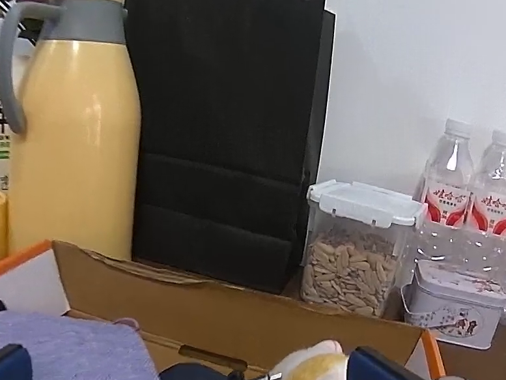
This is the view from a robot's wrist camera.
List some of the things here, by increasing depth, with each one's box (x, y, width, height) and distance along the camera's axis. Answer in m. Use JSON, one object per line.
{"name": "clear plastic food container", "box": [301, 180, 123, 137], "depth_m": 0.470}
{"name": "clear plastic bottle", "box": [421, 119, 52, 108], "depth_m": 0.510}

